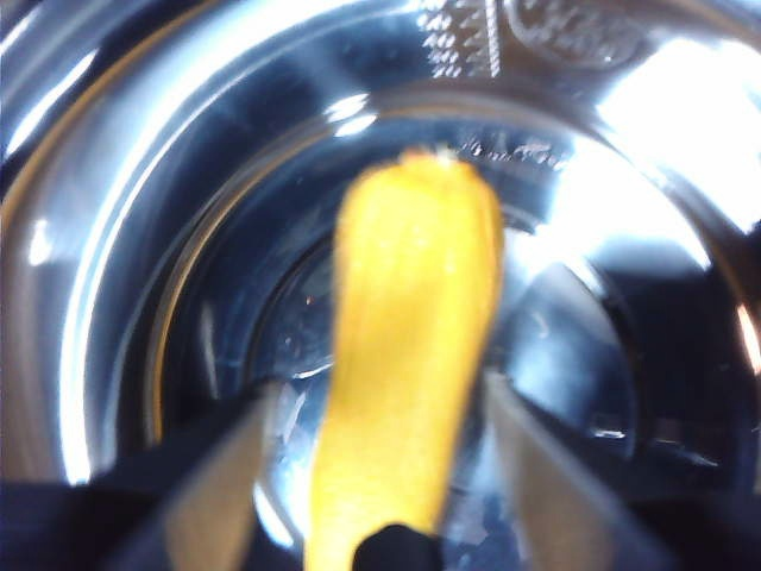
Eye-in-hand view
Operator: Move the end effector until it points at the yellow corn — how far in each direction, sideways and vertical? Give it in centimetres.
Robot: Translate 0.4 centimeters right and 1.4 centimeters up.
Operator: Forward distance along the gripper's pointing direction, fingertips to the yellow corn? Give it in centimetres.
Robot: The yellow corn: 0.7 centimeters.
